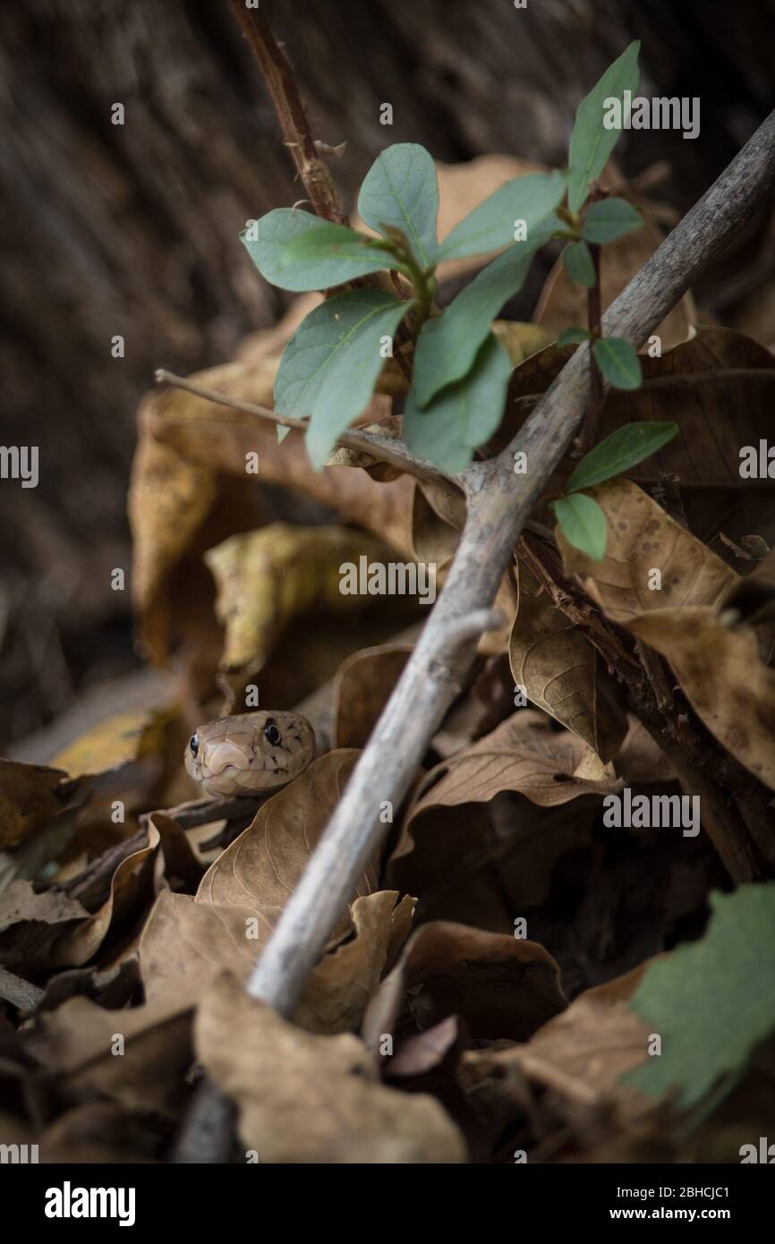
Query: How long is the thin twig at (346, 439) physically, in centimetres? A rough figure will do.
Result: The length of the thin twig at (346, 439) is about 5 cm.
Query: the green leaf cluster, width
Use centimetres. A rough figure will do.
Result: The green leaf cluster measures 7 cm across.
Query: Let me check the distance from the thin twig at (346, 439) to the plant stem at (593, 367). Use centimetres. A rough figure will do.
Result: From the thin twig at (346, 439) to the plant stem at (593, 367) it is 4 cm.
